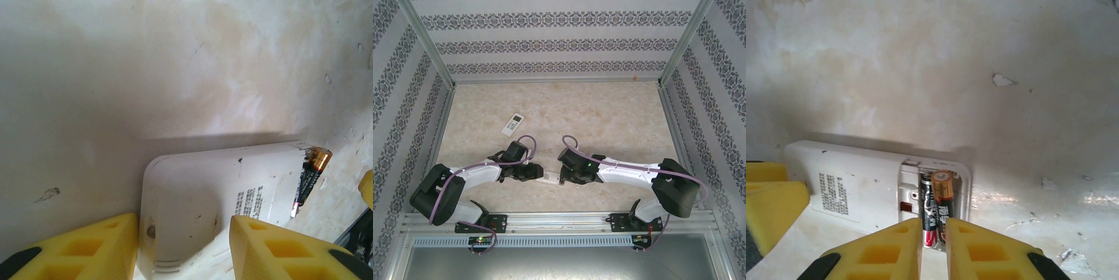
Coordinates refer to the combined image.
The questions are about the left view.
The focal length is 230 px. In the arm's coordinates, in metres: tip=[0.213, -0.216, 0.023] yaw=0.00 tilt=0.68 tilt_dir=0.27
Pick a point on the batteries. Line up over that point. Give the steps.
Batteries: at (312, 172)
Spot straight below the gripper: (184, 226)
Gap right in the picture ≈ 0.095 m
Gap up in the picture ≈ 0.001 m
Picture right, in the arm's axes = (cos(yaw), sin(yaw)) = (cos(0.00), sin(0.00)) = (1.000, 0.000)
Picture up, in the arm's axes = (-sin(yaw), cos(yaw)) = (0.000, 1.000)
Move = gap right × picture right + gap up × picture up = 0.095 × (1.000, 0.000) + 0.001 × (0.000, 1.000) = (0.095, 0.001) m
Goal = tip + move = (0.213, -0.216) + (0.095, 0.001) = (0.308, -0.215) m
Distance to move = √(0.095² + 0.001²) = 0.095 m
Lined up to begin with (within 0.02 m)? 0.095 ≥ 0.02, so no
